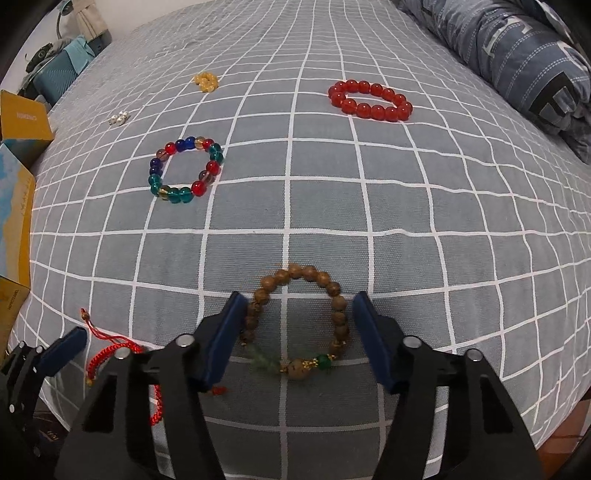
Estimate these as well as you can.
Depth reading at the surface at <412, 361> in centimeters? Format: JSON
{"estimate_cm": 6.4}
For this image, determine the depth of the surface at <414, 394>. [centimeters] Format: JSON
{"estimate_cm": 5.0}
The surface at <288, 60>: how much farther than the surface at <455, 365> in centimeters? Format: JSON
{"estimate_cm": 17.3}
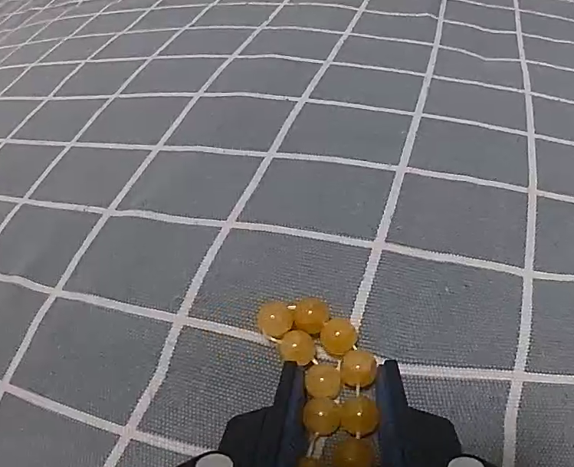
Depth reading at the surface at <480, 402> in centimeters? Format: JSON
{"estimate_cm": 10.7}
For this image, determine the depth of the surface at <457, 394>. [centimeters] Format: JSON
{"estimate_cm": 11.0}
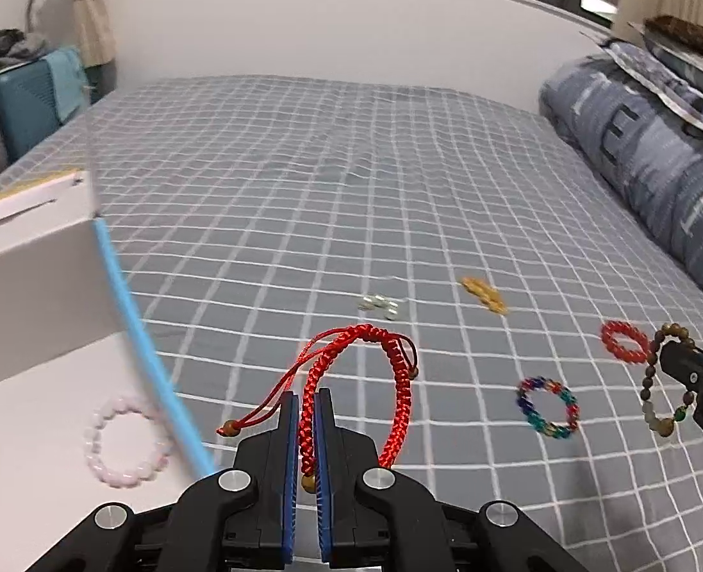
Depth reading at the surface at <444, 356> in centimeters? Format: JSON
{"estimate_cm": 33.8}
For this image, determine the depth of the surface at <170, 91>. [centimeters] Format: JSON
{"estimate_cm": 97.6}
